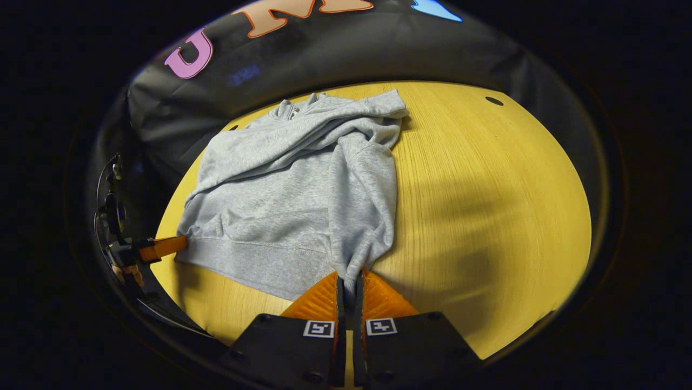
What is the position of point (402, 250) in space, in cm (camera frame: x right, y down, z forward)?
(5.3, 5.6, 15.4)

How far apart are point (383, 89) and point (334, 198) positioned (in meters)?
0.402

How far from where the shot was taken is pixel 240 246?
175 millimetres

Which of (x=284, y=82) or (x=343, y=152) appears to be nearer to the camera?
(x=343, y=152)

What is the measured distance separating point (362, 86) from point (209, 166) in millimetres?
458

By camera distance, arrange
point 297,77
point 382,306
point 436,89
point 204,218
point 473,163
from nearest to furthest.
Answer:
point 382,306, point 473,163, point 204,218, point 436,89, point 297,77

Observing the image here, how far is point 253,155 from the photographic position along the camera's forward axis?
226mm

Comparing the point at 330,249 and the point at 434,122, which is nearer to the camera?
the point at 330,249

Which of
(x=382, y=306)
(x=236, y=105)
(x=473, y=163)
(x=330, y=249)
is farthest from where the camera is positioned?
(x=236, y=105)

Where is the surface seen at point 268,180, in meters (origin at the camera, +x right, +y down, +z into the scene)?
(-0.112, -0.031, 0.233)

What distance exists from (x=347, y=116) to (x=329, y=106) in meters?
0.155

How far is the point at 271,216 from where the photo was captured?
0.185m

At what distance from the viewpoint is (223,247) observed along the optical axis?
0.180 m

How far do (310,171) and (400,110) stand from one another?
0.514ft

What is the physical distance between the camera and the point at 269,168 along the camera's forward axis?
23.1 centimetres

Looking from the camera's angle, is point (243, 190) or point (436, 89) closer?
point (243, 190)

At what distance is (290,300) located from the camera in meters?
0.135

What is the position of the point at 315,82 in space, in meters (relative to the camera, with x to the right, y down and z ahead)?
(-0.095, -0.412, 0.420)

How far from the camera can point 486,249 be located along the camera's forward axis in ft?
0.417

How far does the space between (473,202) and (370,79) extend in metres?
0.488

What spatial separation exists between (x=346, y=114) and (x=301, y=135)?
0.065 m

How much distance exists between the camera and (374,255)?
0.478 ft

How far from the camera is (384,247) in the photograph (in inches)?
5.81
